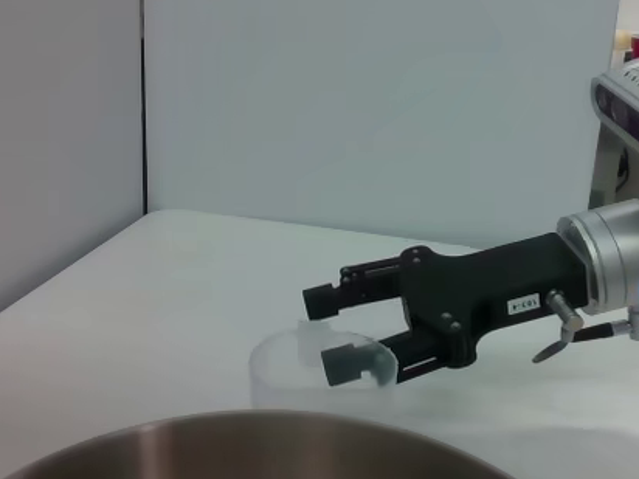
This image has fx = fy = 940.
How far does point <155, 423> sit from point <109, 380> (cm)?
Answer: Approx. 22.6 cm.
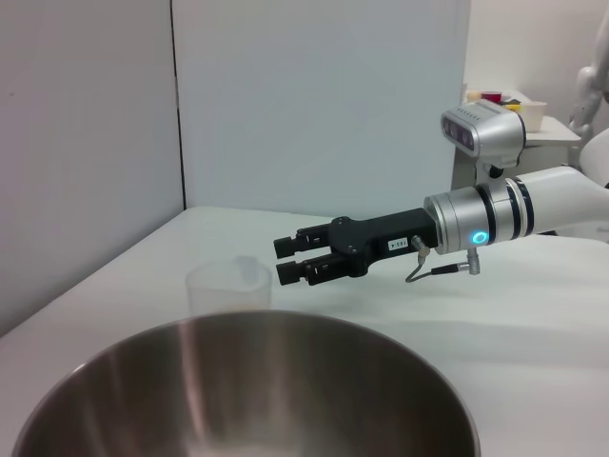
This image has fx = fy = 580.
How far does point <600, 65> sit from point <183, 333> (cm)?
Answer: Approx. 216.5 cm.
